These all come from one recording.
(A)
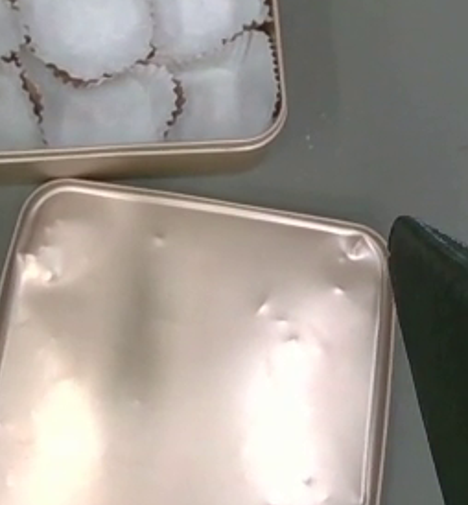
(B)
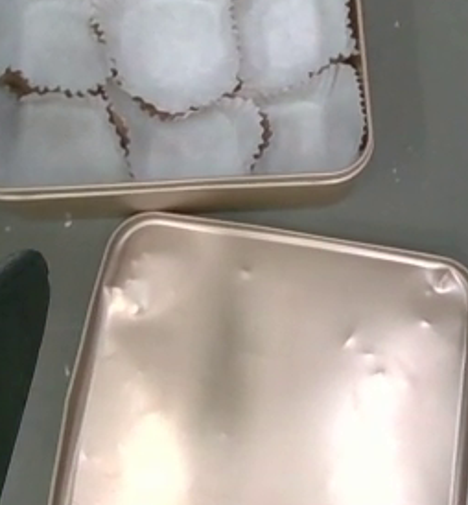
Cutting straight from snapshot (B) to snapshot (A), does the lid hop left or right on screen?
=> Left
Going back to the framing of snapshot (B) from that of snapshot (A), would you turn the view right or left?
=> Left
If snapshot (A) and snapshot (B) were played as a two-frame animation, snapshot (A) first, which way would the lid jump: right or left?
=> Right
